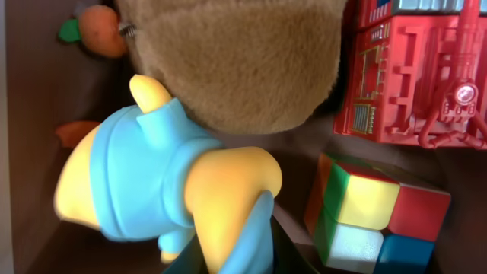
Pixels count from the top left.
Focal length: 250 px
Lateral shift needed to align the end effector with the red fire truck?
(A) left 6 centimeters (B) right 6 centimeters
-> (B) right 6 centimeters
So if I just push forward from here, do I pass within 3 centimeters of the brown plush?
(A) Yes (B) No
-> (B) No
